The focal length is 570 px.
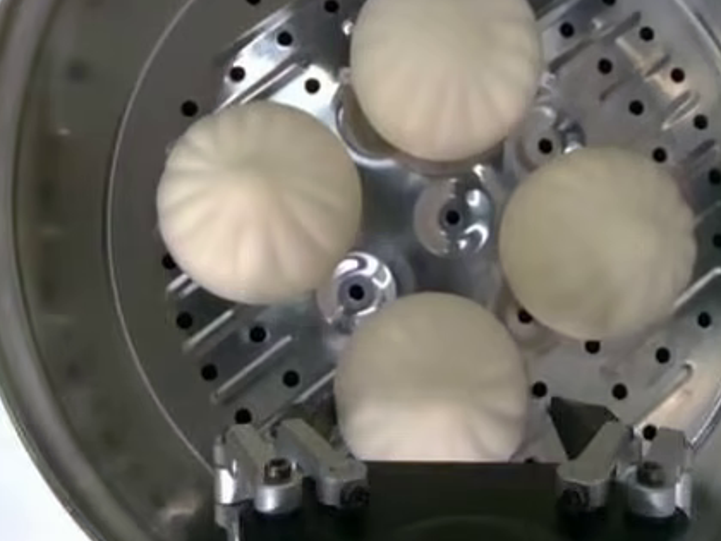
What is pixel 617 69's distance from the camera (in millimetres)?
238

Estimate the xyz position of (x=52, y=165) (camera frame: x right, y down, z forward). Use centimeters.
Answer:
(-10.2, -3.5, 20.0)

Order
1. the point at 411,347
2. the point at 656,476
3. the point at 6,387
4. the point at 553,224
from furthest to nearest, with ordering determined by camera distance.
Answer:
the point at 411,347, the point at 553,224, the point at 6,387, the point at 656,476

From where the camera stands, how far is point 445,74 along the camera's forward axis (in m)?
0.210

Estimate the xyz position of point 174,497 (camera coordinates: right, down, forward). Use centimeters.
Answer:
(-7.3, 8.9, 23.0)

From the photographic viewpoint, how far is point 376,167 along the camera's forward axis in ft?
0.802

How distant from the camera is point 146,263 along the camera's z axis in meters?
0.241

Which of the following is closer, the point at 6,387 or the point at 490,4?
the point at 6,387

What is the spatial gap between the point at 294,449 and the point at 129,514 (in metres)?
0.053

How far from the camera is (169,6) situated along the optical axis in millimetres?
236

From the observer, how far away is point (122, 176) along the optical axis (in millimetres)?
239

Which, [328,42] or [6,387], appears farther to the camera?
[328,42]

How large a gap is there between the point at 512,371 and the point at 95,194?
17.7 cm

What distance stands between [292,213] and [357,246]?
4.7 centimetres

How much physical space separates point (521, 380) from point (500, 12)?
14.4cm

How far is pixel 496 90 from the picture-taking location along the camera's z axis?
21.2 cm

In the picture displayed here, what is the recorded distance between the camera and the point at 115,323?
0.233m

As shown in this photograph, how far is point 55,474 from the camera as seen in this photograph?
0.550 feet

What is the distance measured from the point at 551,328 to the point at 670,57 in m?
0.129

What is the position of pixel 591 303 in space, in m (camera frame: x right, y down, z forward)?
(0.088, 0.012, 0.210)

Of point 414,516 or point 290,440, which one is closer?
point 414,516

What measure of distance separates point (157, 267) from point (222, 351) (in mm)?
43

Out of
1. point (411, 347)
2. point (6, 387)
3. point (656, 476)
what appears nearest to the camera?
point (656, 476)
